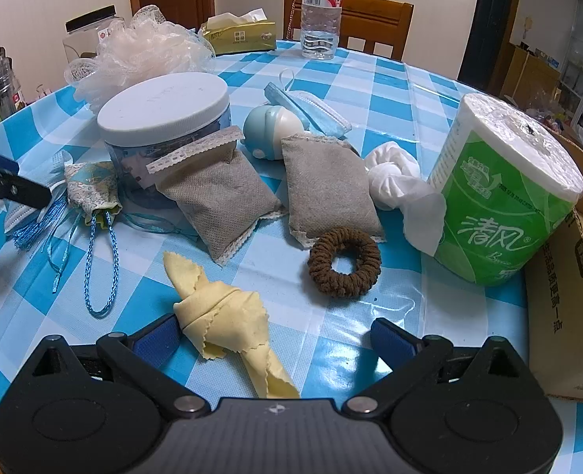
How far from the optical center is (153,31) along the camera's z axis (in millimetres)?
202

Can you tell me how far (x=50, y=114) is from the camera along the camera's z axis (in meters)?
0.273

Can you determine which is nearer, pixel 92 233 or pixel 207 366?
pixel 207 366

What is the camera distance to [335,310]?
15.8cm

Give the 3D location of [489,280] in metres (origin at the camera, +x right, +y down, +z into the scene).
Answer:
(0.135, 0.028, 0.165)

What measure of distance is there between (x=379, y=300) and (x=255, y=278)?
2.91 inches

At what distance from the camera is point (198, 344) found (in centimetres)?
13.1

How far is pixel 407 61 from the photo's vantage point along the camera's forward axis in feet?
5.301

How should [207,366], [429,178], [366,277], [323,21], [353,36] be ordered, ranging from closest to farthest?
[207,366] → [366,277] → [429,178] → [323,21] → [353,36]

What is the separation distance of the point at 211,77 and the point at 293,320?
0.181 meters

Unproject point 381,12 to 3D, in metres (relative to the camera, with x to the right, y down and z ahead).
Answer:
(0.269, -0.654, 0.640)

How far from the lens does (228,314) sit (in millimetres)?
128

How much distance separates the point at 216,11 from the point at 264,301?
2.292 m

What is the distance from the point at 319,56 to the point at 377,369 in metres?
0.483

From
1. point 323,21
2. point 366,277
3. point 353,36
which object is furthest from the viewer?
point 353,36

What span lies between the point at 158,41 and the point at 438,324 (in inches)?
12.27

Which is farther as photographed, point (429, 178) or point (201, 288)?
point (429, 178)

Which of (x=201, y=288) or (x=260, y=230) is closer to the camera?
(x=201, y=288)

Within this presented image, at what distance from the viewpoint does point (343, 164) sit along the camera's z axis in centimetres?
20.2

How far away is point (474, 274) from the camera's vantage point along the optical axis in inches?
6.54

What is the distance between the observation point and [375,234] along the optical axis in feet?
0.626

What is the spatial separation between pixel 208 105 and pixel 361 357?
0.556ft

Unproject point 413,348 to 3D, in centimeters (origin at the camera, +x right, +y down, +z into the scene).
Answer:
(4.7, 4.2, 9.9)
